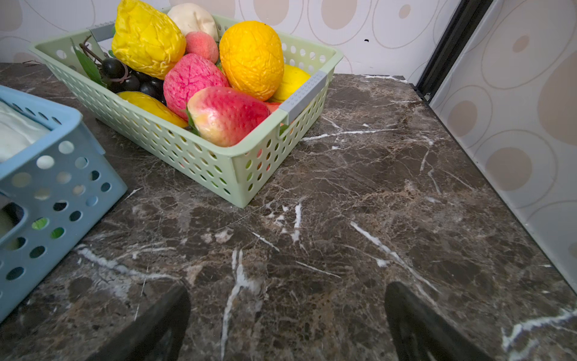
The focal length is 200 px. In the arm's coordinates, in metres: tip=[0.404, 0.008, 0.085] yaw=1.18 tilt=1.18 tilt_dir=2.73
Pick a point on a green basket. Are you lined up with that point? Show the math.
Green basket: at (233, 171)
Spot straight below the gripper: (282, 321)
Error right in the picture ~ -0.039 m
Error up in the picture ~ 0.080 m
Picture right, in the arm's axes = (cos(yaw), sin(yaw)) = (cos(1.18), sin(1.18)) = (0.381, 0.925)
Picture up, in the arm's axes = (-sin(yaw), cos(yaw)) = (-0.925, 0.381)
Move = error right * picture right + error up * picture up = -0.039 * (0.381, 0.925) + 0.080 * (-0.925, 0.381) = (-0.089, -0.006) m
Target = tip + move = (0.404, 0.008) + (-0.089, -0.006) = (0.315, 0.002) m
Length of the move = sqrt((-0.089)**2 + (-0.006)**2) = 0.089 m
Lined up (within 0.02 m)? 0.089 >= 0.02, so no
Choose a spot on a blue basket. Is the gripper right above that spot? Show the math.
Blue basket: at (65, 196)
Spot straight below the gripper: (282, 321)
Error right in the picture ~ -0.167 m
Error up in the picture ~ 0.070 m
Picture right, in the arm's axes = (cos(yaw), sin(yaw)) = (cos(1.18), sin(1.18)) = (0.381, 0.925)
Picture up, in the arm's axes = (-sin(yaw), cos(yaw)) = (-0.925, 0.381)
Move = error right * picture right + error up * picture up = -0.167 * (0.381, 0.925) + 0.070 * (-0.925, 0.381) = (-0.128, -0.128) m
Target = tip + move = (0.404, 0.008) + (-0.128, -0.128) = (0.276, -0.120) m
Length of the move = sqrt((-0.128)**2 + (-0.128)**2) = 0.181 m
Lined up (within 0.02 m)? 0.181 >= 0.02, so no
